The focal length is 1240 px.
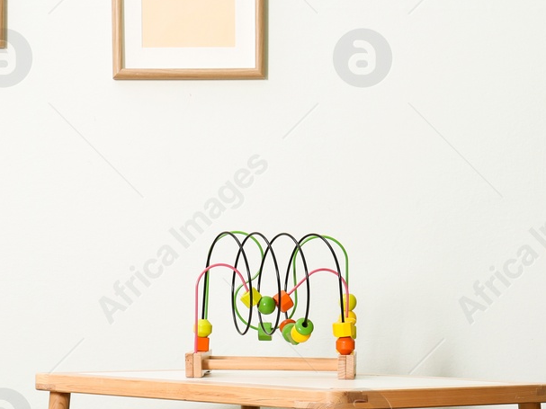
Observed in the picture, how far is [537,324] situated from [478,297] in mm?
179

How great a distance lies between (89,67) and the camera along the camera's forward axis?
342 centimetres

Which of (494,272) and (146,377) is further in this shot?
(494,272)

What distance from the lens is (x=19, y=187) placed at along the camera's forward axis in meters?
3.39

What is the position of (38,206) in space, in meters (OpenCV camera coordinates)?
(-0.65, 0.00, 3.39)

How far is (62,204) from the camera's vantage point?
3398mm

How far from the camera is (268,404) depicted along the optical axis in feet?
7.96

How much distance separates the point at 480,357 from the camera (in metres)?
3.44

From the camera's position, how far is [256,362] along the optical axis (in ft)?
9.13

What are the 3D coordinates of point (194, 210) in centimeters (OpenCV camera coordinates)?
(-22, 2, 342)

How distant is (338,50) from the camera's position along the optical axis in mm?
3461

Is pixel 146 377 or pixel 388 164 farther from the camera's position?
pixel 388 164

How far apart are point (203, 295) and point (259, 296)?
25 centimetres

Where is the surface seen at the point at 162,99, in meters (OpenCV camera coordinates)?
(-0.31, -0.29, 3.42)

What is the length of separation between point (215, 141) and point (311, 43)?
0.38 metres

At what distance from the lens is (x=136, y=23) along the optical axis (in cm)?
341

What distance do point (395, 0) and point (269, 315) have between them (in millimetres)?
943

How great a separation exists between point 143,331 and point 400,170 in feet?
2.75

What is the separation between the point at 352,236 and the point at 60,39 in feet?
3.21

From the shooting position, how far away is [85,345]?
133 inches
